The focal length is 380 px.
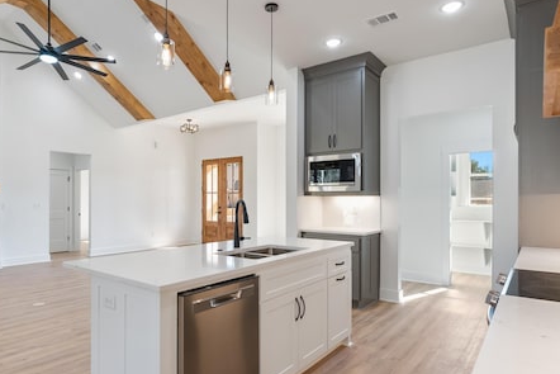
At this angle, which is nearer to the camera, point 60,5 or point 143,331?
point 143,331

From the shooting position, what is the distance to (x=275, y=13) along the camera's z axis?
3.52 m

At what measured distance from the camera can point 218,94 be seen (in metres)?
6.40

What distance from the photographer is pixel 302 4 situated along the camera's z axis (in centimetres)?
338

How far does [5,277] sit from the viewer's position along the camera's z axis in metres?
5.57

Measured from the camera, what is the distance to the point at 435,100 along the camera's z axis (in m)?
4.60

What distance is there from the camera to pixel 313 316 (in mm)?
2740

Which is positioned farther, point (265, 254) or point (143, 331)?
point (265, 254)

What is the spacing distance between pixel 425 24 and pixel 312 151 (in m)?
1.78

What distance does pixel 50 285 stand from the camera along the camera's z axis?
506 centimetres

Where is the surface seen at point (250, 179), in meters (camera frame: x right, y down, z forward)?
(-0.74, -0.16, 8.86)

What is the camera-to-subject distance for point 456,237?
21.0ft

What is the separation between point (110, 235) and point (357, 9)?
717 centimetres

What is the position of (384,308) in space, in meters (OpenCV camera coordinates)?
(1.18, 1.42, 4.46)

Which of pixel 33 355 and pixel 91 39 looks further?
pixel 91 39

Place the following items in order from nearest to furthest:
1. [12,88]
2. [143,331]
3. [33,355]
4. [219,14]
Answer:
[143,331] < [33,355] < [219,14] < [12,88]

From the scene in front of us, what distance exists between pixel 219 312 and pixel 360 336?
84.2 inches

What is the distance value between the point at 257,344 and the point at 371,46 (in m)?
3.44

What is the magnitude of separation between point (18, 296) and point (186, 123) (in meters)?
5.33

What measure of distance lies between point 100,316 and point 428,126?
5226mm

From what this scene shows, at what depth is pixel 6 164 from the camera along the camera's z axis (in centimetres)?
654

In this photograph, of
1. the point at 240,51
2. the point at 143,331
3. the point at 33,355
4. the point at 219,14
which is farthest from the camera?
the point at 240,51

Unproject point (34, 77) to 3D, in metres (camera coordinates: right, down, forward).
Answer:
(-4.86, -2.15, 7.00)
